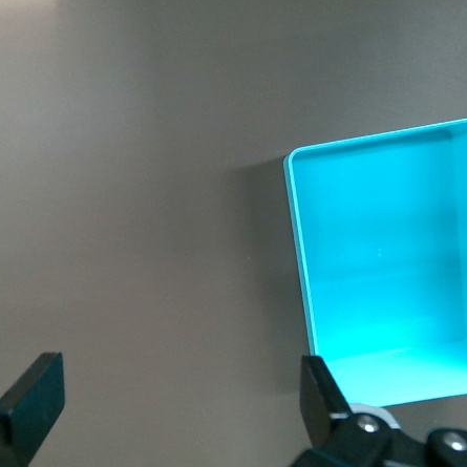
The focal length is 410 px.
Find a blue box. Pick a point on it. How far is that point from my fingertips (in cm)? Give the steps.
Where the fingertips would meet: pixel (185, 364), depth ~ 16.4 cm
Blue box: pixel (404, 215), depth ~ 55.0 cm
Ahead = object depth - fingertip depth = 55.0 - 16.4 = 38.6 cm
Right of the fingertips ~ 27.2 cm
Down from the fingertips ~ -6.1 cm
Distance = sqrt(ahead**2 + right**2 + down**2) = sqrt(38.6**2 + 27.2**2 + (-6.1)**2) = 47.6 cm
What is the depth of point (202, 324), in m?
0.580
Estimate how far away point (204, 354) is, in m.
0.588
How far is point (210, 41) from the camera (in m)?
0.516
